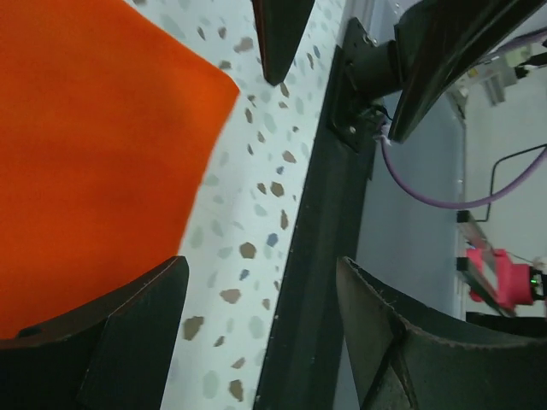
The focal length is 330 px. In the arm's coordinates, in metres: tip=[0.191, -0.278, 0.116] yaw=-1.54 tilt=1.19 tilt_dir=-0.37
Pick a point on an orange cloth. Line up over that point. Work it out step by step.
Orange cloth: at (114, 114)
Going straight down, the gripper lands at: (153, 265)
Offset right in the image: about -0.044 m
Offset up in the image: about 0.082 m
Image right, in the arm's axes = (cos(yaw), sin(yaw)) = (cos(-1.54), sin(-1.54)) = (0.031, -1.000)
Image up, in the arm's axes = (-sin(yaw), cos(yaw)) = (1.000, 0.031)
Move = offset right * image right + offset up * image up = -0.044 * (0.031, -1.000) + 0.082 * (1.000, 0.031) = (0.081, 0.047) m
Goal = tip + move = (0.191, -0.278) + (0.081, 0.047) = (0.272, -0.231) m
Distance to move = sqrt(0.081^2 + 0.047^2) = 0.094 m
Lined up to begin with (within 0.02 m)? 0.094 >= 0.02, so no
